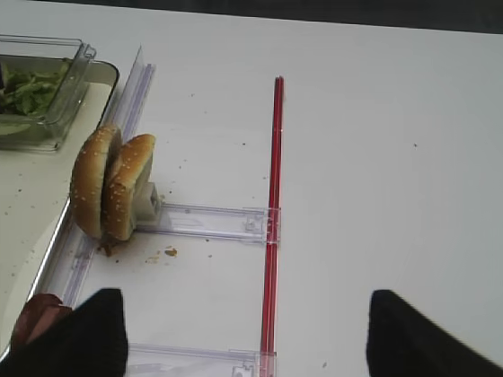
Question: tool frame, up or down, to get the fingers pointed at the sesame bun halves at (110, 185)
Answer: Down

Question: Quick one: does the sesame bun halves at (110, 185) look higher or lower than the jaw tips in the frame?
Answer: Higher

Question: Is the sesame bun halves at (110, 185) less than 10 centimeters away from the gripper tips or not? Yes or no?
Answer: No

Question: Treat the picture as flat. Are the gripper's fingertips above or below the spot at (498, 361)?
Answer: Above

